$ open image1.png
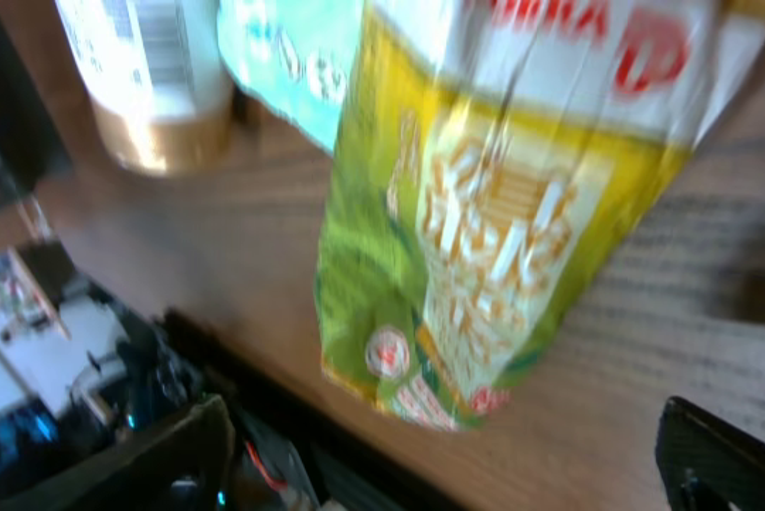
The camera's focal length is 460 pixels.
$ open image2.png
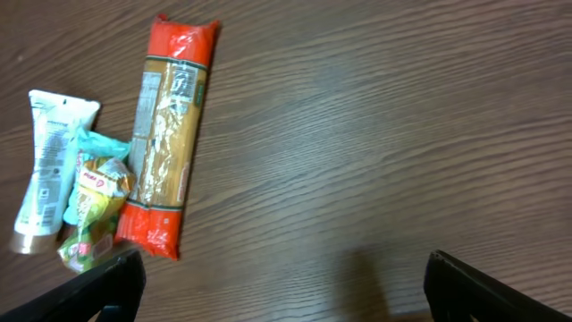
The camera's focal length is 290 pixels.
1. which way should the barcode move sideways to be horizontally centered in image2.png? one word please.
right
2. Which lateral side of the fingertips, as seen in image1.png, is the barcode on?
left
